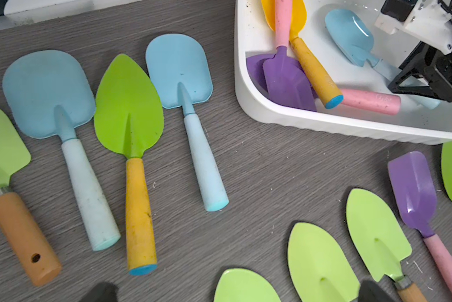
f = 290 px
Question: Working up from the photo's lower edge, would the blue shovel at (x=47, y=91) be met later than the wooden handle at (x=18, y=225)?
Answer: Yes.

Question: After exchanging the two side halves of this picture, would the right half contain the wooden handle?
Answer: Yes.

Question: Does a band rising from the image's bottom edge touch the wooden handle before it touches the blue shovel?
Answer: Yes.

